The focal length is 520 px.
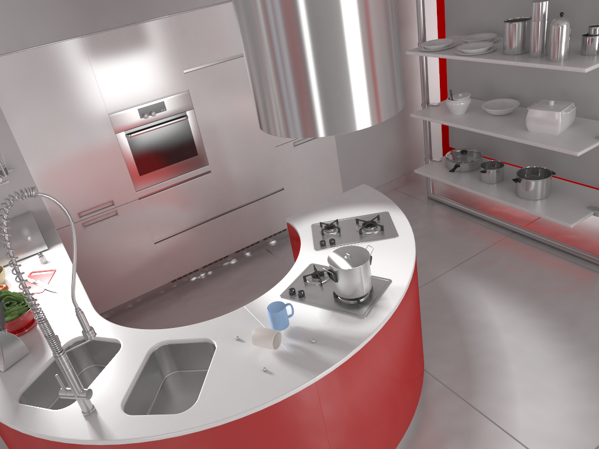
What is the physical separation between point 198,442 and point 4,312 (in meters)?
1.25

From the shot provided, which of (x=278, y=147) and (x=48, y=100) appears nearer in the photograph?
(x=48, y=100)

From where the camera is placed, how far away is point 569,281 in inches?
140

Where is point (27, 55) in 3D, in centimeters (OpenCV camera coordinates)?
(-167, -104, 319)

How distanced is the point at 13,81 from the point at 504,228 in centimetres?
372

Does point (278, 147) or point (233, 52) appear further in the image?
point (278, 147)

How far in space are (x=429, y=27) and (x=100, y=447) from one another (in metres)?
4.37

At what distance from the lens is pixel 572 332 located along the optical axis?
3.13 m

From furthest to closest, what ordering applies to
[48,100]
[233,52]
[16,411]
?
1. [233,52]
2. [48,100]
3. [16,411]

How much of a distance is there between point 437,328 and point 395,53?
1970 millimetres

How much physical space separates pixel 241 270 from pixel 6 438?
2363mm

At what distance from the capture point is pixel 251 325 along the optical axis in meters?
2.31

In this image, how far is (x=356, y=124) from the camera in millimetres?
2002

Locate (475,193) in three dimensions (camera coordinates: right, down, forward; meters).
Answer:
(1.37, -0.24, 4.03)

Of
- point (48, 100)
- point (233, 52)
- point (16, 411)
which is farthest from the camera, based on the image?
point (233, 52)

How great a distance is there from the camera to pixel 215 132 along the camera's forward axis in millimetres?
4015

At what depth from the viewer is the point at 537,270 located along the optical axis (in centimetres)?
371

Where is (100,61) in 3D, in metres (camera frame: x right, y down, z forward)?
(-1.31, -1.08, 3.42)

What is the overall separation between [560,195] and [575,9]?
1257 mm

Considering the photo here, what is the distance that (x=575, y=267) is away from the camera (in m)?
3.67

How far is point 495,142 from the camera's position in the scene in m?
4.41

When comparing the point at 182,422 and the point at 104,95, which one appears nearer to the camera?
the point at 182,422

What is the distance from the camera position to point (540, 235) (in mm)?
3979
